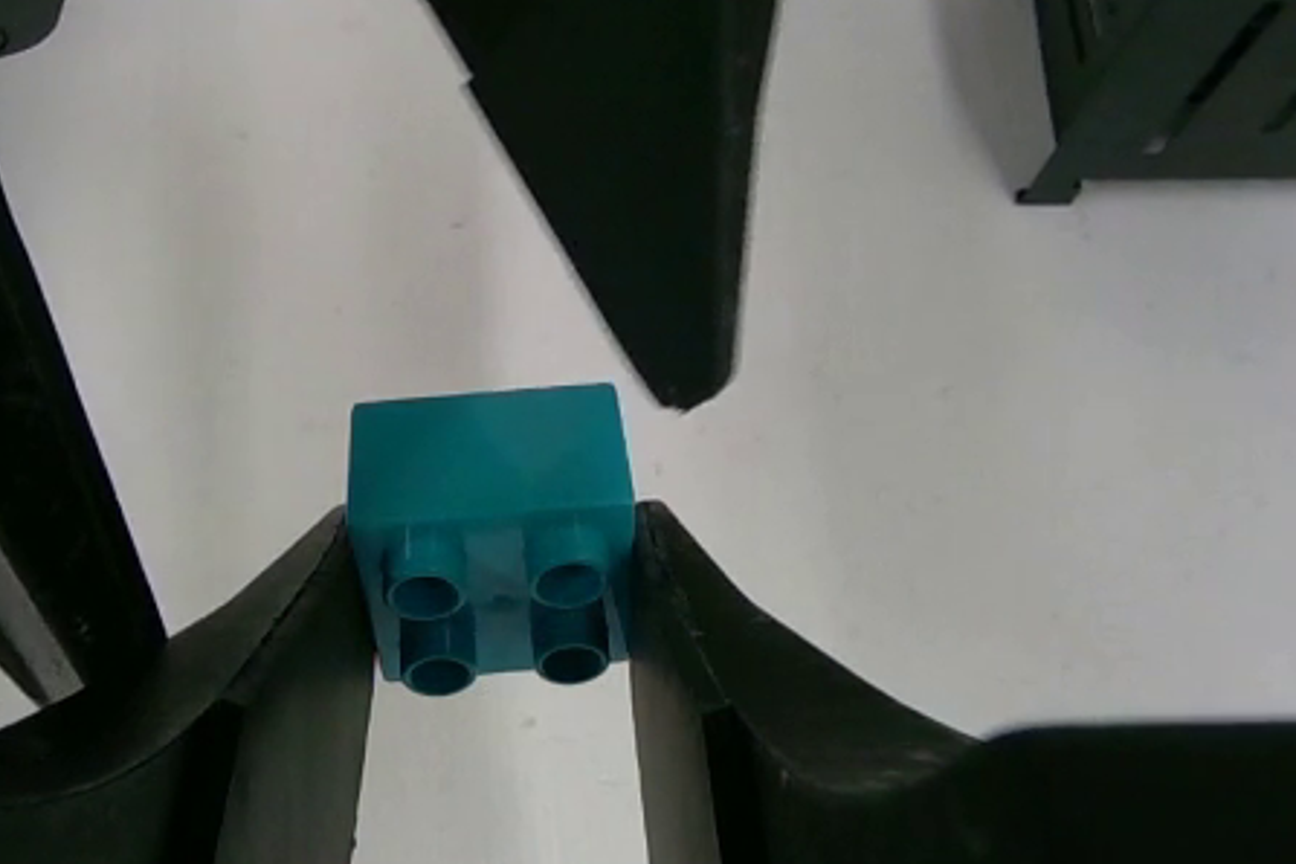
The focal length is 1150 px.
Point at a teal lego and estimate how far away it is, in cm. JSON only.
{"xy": [491, 503], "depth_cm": 12.7}
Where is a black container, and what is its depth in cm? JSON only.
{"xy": [1224, 39], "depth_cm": 31.9}
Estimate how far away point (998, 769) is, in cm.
3.6
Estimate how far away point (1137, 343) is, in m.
0.393
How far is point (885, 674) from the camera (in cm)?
36.1
